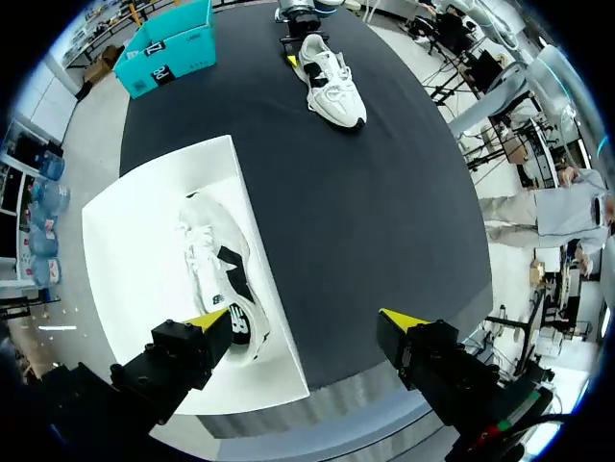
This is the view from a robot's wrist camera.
- Compute the depth of the sneaker at (x=332, y=77) in camera coordinates.
a. 34.0 cm
b. 84.7 cm
c. 53.7 cm
- a. 34.0 cm
- Is the spot at (x=140, y=224) further away from the camera than the spot at (x=225, y=84)?
a. Yes
b. No
- b. No
- In this picture, how far from the camera is the spot at (x=320, y=316)?
a. 21.5 cm
b. 37.3 cm
c. 12.4 cm
- b. 37.3 cm
- At what distance from the camera does the spot at (x=282, y=164) appear?
a. 38.9 cm
b. 105.2 cm
c. 172.8 cm
d. 64.0 cm
- a. 38.9 cm
